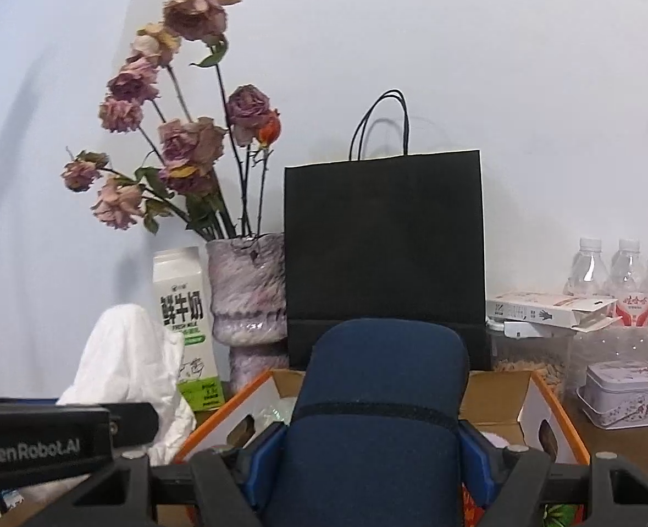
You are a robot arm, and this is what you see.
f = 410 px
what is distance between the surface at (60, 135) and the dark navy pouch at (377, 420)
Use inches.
Around 42.3 in, point to point.
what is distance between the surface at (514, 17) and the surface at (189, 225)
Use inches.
Around 22.6 in, point to point.
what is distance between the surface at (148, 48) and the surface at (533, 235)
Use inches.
Around 23.0 in, point to point.
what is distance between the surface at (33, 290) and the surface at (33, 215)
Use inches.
Around 8.0 in, point to point.
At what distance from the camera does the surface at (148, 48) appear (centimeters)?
The camera is 45.3 cm from the surface at (148, 48).
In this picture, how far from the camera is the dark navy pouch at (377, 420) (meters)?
0.119 m from the camera.
